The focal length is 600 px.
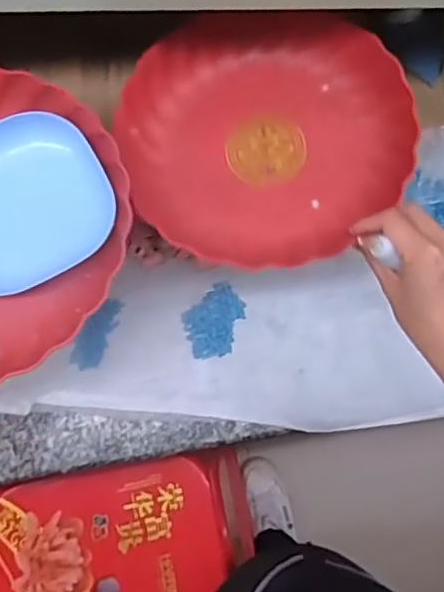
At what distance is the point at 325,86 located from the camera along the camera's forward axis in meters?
0.53

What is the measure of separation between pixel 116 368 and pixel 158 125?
9.12 inches

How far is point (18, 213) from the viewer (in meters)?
0.48

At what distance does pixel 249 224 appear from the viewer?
0.52m

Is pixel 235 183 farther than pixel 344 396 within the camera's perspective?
No

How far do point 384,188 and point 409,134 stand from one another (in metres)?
0.05

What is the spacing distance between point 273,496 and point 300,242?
0.87 m

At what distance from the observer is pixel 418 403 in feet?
1.89

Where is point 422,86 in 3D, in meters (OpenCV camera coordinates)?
(0.222, -0.232, 0.634)

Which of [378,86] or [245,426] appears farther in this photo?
[245,426]

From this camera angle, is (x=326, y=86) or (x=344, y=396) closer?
(x=326, y=86)

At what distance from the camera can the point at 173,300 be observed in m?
0.59

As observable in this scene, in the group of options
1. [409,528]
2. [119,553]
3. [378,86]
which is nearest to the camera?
[378,86]

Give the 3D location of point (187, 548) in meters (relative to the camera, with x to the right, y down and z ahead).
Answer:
(-0.043, 0.308, 0.800)

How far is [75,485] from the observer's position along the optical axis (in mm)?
801

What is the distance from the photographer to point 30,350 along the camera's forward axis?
0.47 meters

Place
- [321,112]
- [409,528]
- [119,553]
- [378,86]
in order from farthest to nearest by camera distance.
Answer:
[409,528], [119,553], [321,112], [378,86]

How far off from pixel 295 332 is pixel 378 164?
7.49 inches

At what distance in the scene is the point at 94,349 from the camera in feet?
1.91

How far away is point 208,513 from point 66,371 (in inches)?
13.03

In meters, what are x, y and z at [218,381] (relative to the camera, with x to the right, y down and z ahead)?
(-0.003, 0.077, 0.581)

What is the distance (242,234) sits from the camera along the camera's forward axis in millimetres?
514

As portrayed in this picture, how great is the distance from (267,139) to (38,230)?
21.3 cm
